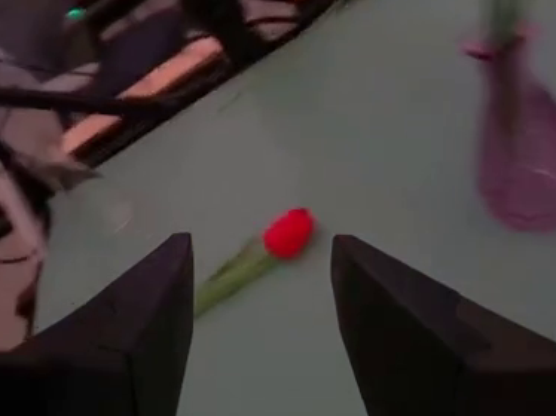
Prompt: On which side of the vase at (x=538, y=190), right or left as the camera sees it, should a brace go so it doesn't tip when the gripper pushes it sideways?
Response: right

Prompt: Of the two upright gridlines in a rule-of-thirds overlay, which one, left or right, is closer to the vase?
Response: right

